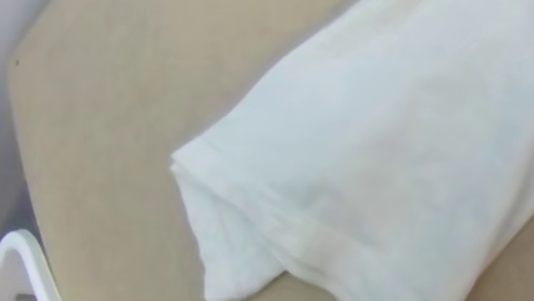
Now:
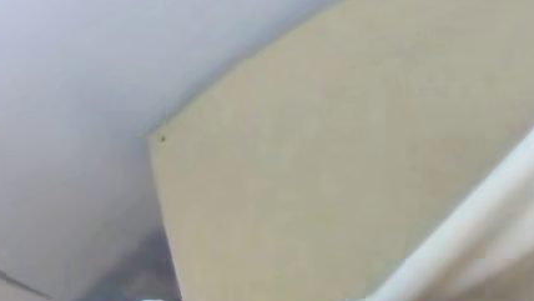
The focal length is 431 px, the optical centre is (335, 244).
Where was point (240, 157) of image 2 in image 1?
[76, 59]
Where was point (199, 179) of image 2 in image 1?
[44, 92]
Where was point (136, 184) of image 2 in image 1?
[12, 114]
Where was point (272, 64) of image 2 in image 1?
out of view
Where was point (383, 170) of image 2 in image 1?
[205, 32]
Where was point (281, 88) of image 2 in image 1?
out of view
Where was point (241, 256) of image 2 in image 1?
[78, 164]
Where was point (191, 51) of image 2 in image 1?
out of view
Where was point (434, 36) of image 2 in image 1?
out of view
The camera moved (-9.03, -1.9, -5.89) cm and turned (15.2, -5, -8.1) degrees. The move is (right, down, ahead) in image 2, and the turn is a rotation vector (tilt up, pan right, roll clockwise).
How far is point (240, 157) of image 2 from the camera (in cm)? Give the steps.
Same point in image 1: (76, 59)
Lens distortion: too large to triangulate
Estimated depth ≈ 43.6 cm
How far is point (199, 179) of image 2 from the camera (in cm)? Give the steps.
Same point in image 1: (44, 92)
Lens distortion: too large to triangulate
Estimated depth ≈ 45.2 cm
